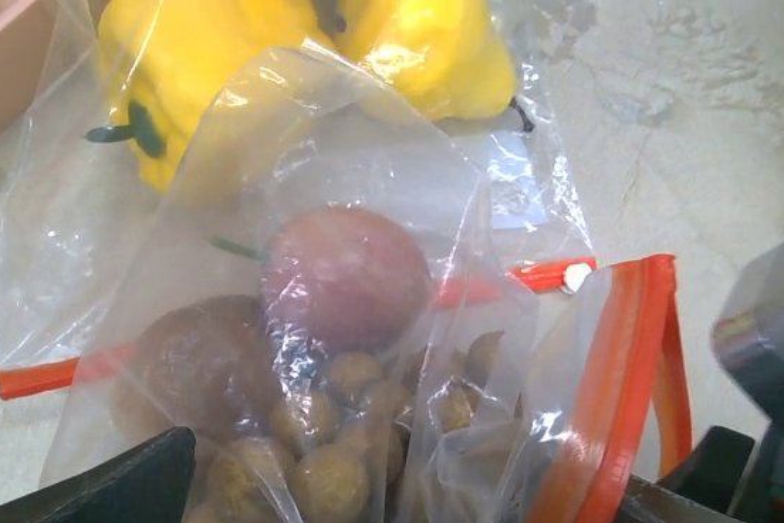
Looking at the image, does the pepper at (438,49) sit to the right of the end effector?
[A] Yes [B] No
A
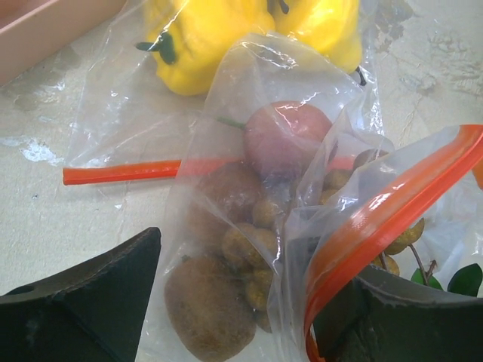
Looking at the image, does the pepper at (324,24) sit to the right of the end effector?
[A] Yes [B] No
A
